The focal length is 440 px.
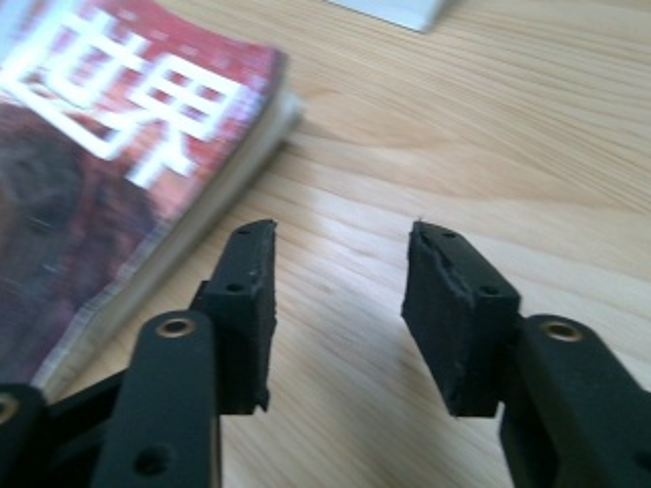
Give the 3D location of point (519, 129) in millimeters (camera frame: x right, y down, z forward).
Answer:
(66, -39, 154)

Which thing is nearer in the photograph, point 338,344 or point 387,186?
point 338,344

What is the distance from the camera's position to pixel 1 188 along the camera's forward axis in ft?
0.431

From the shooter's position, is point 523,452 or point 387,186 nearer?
point 523,452

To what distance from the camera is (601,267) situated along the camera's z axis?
12.4 cm

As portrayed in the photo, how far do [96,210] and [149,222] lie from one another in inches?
0.72

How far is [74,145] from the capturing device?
0.131m

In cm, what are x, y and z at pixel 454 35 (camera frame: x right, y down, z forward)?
(5.3, -8.6, 18.5)

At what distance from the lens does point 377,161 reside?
153 mm

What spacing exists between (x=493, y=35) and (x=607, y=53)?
4.2cm

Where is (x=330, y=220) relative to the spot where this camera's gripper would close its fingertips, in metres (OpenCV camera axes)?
(-0.002, -0.014, 0.030)

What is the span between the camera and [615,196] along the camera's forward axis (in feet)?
0.444

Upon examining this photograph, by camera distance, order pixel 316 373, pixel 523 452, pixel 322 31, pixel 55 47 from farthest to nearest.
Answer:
pixel 322 31 > pixel 55 47 > pixel 316 373 > pixel 523 452

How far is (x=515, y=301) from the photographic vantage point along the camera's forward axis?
0.071 meters

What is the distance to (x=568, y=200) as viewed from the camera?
13.7cm

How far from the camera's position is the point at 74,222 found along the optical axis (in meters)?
0.121

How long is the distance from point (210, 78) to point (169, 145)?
0.023 meters

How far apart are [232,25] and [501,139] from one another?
137 mm

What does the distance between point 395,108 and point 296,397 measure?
0.359 feet

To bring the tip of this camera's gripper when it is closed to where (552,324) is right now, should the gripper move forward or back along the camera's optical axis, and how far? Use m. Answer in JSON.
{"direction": "back", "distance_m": 0.042}

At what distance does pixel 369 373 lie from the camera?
11.6 centimetres

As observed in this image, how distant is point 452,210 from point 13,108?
0.146 meters

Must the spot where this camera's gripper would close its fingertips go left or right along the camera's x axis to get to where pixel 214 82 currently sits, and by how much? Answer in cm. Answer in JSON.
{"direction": "left", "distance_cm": 3.6}

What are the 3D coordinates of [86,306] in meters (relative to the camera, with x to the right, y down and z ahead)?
(-0.062, 0.016, 0.111)

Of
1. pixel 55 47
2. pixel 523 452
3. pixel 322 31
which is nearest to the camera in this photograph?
pixel 523 452

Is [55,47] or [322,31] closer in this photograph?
[55,47]

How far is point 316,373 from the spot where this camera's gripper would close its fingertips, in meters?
0.029
